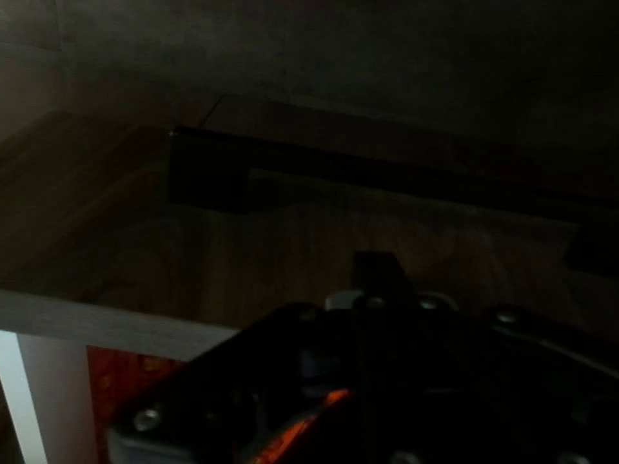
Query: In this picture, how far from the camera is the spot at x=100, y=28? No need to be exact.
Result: 35 in.
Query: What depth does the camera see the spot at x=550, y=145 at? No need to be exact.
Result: 38 in.
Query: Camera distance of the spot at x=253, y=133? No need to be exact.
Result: 28 in.
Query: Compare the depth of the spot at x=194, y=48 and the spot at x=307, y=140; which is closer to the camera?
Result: The spot at x=307, y=140.
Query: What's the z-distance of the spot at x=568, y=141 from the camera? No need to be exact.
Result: 38 in.
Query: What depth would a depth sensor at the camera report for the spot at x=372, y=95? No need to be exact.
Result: 37 in.
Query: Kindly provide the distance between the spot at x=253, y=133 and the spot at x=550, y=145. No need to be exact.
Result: 24 in.
